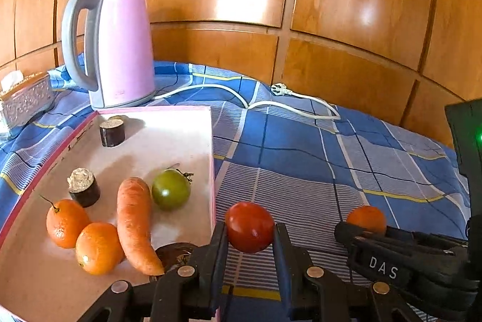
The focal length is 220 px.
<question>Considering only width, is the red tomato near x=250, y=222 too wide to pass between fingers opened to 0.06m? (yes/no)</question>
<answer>no</answer>
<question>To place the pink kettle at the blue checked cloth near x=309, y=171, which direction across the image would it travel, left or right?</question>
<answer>right</answer>
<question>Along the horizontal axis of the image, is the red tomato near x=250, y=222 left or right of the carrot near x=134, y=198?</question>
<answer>right</answer>
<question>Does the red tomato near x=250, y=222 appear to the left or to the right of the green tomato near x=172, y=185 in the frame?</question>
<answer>right</answer>
